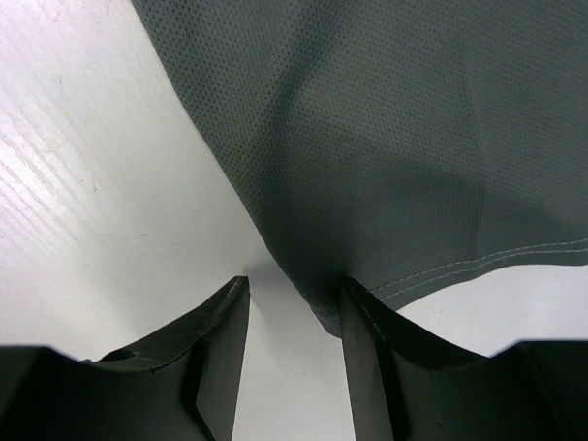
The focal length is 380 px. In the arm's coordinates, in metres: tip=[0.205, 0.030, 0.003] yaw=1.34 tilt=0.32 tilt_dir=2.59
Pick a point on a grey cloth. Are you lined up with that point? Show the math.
Grey cloth: at (408, 147)
Where the gripper would land: (291, 282)
Error right in the picture ≈ 0.040 m
Error up in the picture ≈ 0.054 m
Picture right, in the arm's axes = (cos(yaw), sin(yaw)) = (cos(1.34), sin(1.34)) = (0.229, 0.973)
Picture up, in the arm's axes = (-sin(yaw), cos(yaw)) = (-0.973, 0.229)
Move = error right · picture right + error up · picture up = 0.040 · (0.229, 0.973) + 0.054 · (-0.973, 0.229) = (-0.043, 0.051) m
Goal = tip + move = (0.205, 0.030) + (-0.043, 0.051) = (0.162, 0.081) m
Length of the move = √((-0.043)² + 0.051²) = 0.067 m
Lined up (within 0.02 m)? 0.067 ≥ 0.02, so no
